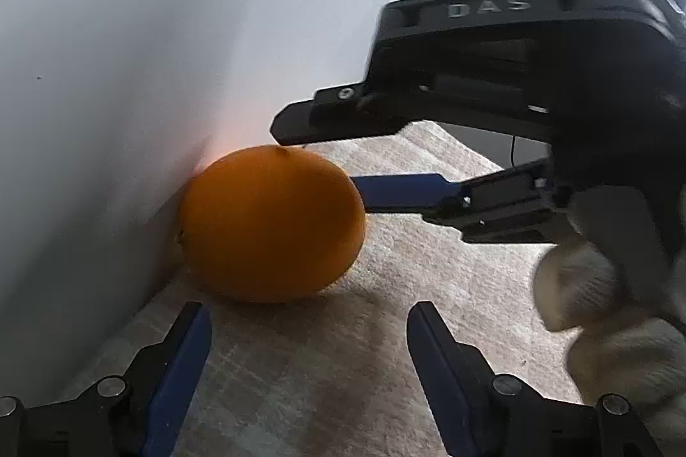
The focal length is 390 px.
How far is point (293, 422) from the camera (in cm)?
12.5
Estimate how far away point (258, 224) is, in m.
0.13
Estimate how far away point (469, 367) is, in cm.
8.1
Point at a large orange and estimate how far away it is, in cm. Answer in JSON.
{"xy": [272, 222], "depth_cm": 13.4}
